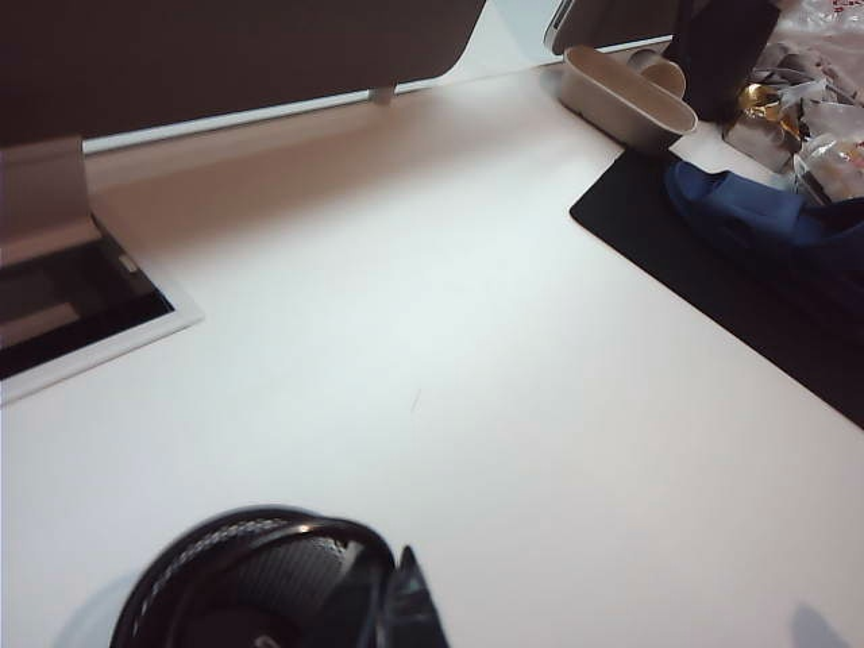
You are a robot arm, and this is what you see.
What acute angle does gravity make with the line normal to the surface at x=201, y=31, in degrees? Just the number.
86
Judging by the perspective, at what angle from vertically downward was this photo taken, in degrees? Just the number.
46
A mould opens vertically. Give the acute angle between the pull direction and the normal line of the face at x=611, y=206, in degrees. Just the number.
0
